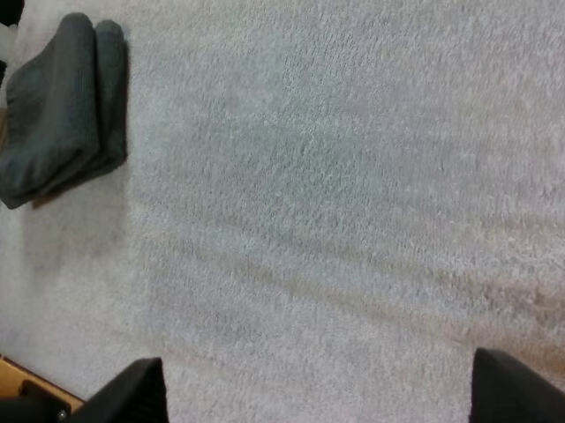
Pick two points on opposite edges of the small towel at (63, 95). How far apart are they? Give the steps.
Real size ≈ 16.2 cm
Edge pixels: (63, 19), (63, 190)
Size in the image = 190 - 19 = 171 px
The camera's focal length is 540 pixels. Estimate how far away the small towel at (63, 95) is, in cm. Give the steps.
Depth = focal length · real size / size in the image = 540 · 16.2 / 171 = 51.2 cm
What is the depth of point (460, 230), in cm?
31.9
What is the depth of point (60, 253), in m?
0.527
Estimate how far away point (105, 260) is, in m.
0.490
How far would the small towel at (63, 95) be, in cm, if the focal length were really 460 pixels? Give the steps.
Depth = focal length · real size / size in the image = 460 · 16.2 / 171 = 43.6 cm
